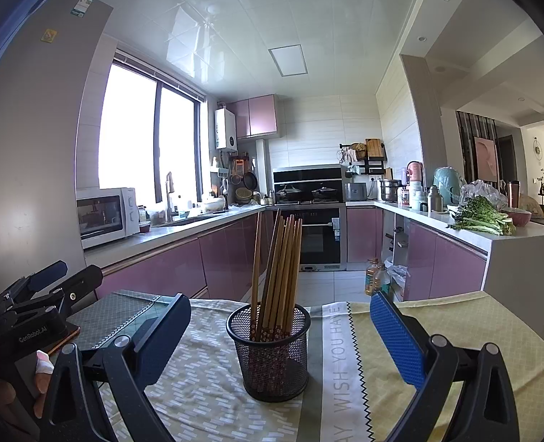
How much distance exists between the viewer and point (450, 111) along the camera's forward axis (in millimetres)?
2139

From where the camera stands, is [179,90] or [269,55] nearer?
[269,55]

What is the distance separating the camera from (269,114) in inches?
103.35

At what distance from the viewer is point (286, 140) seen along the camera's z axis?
2.880 m

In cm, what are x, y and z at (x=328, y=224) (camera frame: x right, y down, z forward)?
(61.3, 3.6, 235.3)

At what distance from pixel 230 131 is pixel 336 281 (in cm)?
215.5

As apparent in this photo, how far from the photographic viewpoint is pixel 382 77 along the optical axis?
1951 mm

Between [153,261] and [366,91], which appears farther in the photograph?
[366,91]

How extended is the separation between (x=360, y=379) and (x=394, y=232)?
164.4 centimetres

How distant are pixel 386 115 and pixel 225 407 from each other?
291.7 centimetres

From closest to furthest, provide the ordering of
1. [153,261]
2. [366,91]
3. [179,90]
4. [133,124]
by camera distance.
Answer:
1. [153,261]
2. [133,124]
3. [179,90]
4. [366,91]

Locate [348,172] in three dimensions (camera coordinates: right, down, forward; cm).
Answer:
(97.8, -64.1, 269.4)

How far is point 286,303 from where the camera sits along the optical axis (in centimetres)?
23.8

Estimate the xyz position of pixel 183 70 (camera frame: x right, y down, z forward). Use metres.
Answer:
(-0.888, -1.522, 1.709)

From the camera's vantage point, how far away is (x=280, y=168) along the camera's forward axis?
2860 millimetres

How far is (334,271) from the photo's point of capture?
240.2 cm

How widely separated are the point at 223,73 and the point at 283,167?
1.471 m

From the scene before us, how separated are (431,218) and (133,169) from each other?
1978 mm

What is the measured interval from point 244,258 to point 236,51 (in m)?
1.907

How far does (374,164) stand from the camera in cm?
260.1

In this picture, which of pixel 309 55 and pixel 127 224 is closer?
pixel 127 224

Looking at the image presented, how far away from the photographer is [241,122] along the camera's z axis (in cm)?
272.4

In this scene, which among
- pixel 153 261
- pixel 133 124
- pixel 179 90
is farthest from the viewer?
pixel 179 90
